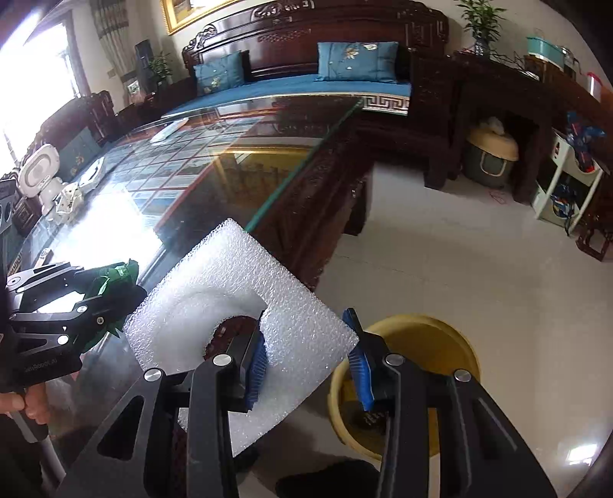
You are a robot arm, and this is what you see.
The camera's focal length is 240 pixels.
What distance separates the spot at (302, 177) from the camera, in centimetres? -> ~32.3cm
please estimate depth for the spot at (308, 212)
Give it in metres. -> ~0.426m
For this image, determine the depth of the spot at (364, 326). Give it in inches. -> ~26.5in
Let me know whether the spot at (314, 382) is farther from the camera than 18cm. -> No
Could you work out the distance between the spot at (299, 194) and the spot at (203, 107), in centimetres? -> ~125.0cm
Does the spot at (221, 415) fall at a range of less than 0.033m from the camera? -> No
